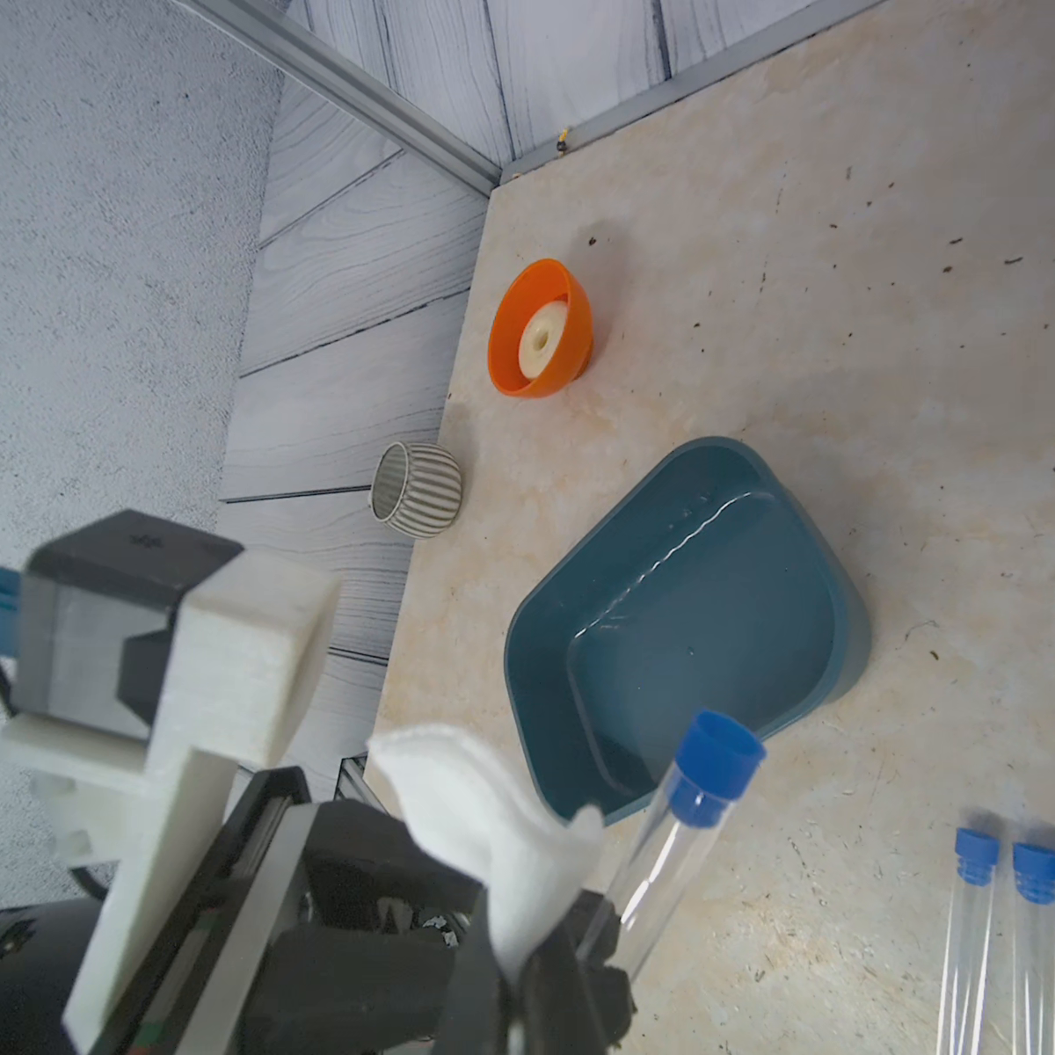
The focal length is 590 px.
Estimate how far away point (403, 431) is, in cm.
71.4
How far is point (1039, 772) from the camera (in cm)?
26.3
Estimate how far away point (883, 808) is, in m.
0.307
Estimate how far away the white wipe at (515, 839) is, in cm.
7.8
